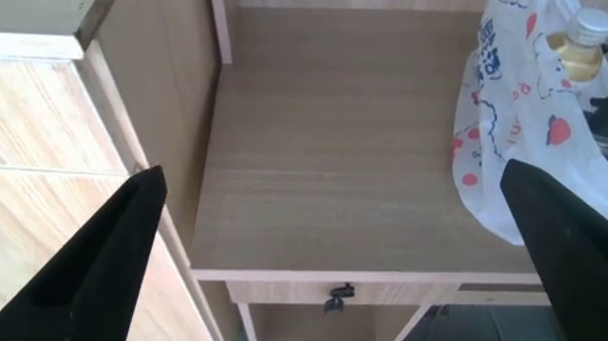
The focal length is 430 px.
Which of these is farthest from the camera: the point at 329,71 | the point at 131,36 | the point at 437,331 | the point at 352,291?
the point at 437,331

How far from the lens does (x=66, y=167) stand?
0.388 meters

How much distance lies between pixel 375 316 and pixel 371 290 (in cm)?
53.7

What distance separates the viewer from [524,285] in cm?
53.7

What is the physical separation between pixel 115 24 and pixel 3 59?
0.259 ft

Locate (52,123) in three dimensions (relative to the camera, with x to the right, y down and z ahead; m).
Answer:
(-0.197, -0.037, 0.340)

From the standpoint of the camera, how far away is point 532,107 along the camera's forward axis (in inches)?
18.30

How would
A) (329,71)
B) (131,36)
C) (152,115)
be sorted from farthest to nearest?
(329,71)
(152,115)
(131,36)

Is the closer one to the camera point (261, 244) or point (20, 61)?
point (20, 61)

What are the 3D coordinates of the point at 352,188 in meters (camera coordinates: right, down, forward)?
(0.058, 0.024, 0.532)

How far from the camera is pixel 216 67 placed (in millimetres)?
647

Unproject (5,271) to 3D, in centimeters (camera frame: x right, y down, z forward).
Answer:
(-42.4, 14.5, 60.3)

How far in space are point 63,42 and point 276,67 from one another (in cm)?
40.2

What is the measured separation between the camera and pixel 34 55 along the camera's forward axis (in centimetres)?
28.7

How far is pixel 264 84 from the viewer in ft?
2.083

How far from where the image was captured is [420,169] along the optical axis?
555 mm

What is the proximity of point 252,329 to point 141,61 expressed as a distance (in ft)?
1.722

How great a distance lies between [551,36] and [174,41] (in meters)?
0.397

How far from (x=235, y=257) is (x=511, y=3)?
452mm

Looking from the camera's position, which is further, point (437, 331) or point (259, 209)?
point (437, 331)

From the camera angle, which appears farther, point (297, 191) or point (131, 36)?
point (297, 191)

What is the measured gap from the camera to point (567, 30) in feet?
1.542

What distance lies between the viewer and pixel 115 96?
0.340 m
